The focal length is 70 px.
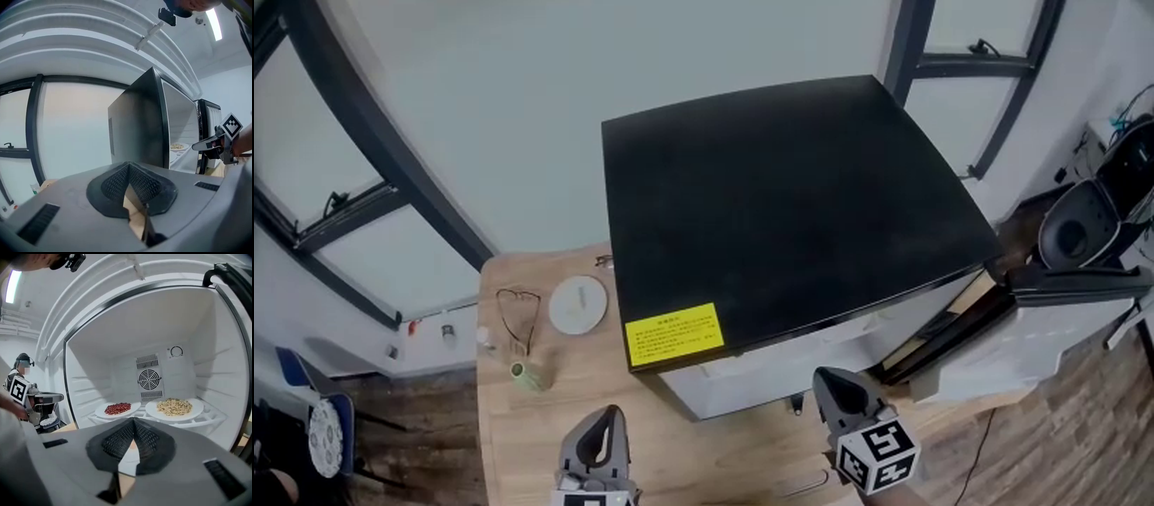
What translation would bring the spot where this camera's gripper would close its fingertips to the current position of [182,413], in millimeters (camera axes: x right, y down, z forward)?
(122, 23, 27)

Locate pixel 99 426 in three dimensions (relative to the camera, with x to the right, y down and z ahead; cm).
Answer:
(-3.2, 5.3, 7.6)

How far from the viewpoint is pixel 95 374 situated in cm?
27.5

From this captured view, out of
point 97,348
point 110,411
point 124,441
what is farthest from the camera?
point 97,348

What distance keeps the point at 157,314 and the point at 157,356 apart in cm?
16.8

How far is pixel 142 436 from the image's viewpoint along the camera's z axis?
7.9 centimetres

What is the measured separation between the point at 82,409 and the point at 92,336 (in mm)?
215

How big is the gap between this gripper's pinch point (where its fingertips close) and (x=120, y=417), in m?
0.088

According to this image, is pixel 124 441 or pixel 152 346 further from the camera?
pixel 152 346

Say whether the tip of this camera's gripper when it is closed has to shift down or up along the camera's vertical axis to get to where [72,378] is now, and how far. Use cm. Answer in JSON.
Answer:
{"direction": "up", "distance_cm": 5.9}

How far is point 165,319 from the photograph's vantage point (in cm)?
12.8

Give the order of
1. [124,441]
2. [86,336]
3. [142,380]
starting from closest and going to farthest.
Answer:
[124,441] → [86,336] → [142,380]

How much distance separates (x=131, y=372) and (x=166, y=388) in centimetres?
16.2

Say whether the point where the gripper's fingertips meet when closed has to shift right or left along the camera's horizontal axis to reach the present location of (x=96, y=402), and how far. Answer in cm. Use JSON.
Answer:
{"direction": "left", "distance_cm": 11.5}

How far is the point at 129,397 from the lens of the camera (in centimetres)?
33.6

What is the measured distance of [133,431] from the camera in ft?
0.313

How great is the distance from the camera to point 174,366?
9.48 inches

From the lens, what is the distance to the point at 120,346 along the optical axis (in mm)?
263

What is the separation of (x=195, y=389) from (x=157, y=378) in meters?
0.149

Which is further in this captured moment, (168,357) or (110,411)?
(168,357)

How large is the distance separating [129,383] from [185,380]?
0.226m

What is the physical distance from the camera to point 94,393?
10.38 inches

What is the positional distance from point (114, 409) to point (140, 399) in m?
0.133

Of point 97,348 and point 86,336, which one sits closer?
point 86,336

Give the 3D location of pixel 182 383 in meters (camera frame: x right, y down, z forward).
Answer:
(0.212, 0.015, 0.231)

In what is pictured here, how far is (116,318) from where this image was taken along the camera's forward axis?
0.133 m

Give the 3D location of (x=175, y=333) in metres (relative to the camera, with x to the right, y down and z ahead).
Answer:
(0.149, -0.145, 0.176)
